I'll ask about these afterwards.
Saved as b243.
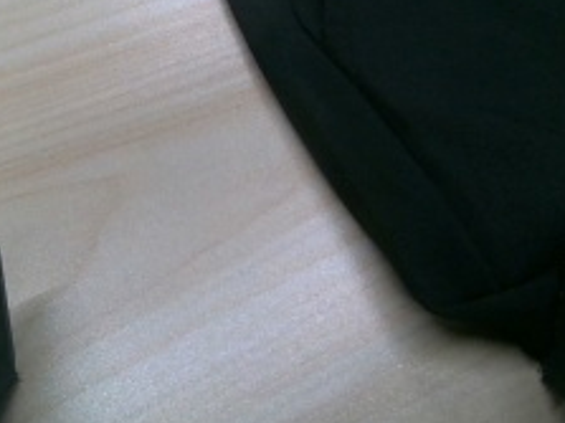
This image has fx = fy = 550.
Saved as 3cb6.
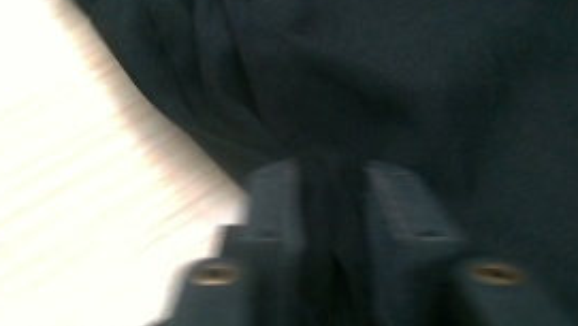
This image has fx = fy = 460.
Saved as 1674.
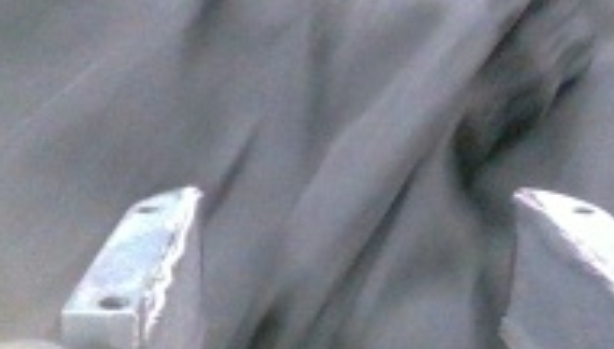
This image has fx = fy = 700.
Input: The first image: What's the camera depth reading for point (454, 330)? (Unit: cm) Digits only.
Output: 10.2
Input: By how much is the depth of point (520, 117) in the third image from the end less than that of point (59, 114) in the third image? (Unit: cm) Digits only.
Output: 9.7
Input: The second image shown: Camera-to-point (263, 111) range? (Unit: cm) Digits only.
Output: 13.9
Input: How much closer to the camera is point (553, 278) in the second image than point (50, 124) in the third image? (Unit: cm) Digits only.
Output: 9.3
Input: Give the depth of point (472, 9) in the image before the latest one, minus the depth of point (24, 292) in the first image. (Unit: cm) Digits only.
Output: 4.9
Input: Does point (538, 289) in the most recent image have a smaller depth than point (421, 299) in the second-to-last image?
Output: no
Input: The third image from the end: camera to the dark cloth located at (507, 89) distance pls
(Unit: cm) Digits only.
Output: 11.4
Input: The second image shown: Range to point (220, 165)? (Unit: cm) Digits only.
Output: 12.5
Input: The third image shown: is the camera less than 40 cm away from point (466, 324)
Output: yes
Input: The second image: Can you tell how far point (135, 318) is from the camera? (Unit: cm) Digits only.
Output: 10.8
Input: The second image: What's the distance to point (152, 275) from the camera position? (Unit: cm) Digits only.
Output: 11.8
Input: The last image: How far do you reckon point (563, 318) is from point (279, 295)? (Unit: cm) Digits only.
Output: 8.6
